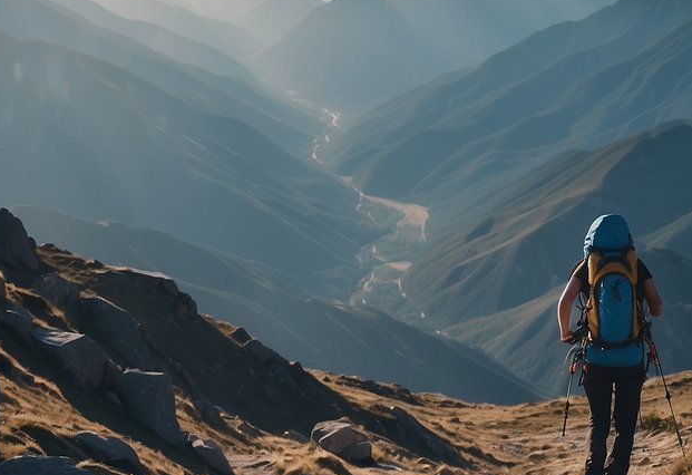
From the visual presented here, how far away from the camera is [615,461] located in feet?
40.3

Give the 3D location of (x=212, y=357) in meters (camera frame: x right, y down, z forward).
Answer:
(-8.20, 7.49, 50.37)

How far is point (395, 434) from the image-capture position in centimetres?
4831

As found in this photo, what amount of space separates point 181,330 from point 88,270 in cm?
722

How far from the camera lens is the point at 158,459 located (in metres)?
22.3

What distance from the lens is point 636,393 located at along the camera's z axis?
38.4 feet

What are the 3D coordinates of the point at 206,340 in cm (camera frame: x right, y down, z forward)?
(-880, 664, 5192)

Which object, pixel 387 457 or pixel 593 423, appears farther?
pixel 387 457

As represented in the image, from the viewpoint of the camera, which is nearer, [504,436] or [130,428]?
[130,428]

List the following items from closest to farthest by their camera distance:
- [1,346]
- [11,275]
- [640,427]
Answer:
[1,346], [640,427], [11,275]

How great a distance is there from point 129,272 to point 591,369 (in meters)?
46.7

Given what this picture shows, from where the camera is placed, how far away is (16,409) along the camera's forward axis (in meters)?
19.7

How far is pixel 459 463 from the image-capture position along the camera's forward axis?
137 feet

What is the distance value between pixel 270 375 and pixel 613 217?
4299 centimetres

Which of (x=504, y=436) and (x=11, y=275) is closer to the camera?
(x=11, y=275)

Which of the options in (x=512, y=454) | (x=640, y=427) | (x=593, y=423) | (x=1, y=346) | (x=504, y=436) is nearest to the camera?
(x=593, y=423)

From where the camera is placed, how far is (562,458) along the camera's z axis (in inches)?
1349

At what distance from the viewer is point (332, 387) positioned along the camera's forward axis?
57903mm

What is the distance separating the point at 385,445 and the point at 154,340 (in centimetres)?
1568

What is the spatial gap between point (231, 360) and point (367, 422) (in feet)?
31.2

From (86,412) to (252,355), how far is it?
29.1 meters

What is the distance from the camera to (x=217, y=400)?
148 ft

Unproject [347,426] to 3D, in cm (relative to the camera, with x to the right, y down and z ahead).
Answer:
(10, 868, 3652)
